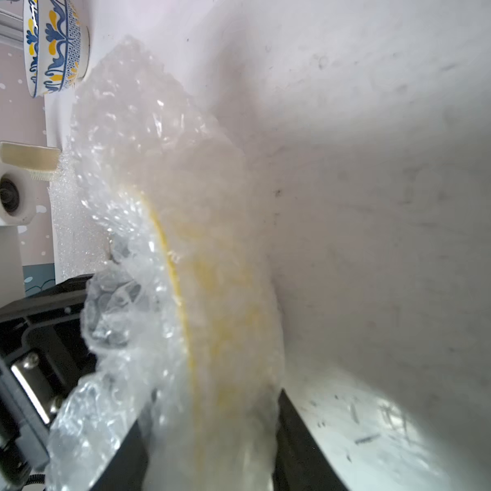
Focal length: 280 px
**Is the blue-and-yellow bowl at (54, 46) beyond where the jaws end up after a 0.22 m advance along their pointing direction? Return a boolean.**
True

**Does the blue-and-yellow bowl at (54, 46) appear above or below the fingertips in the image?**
Above

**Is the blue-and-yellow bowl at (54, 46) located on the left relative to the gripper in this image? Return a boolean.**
True

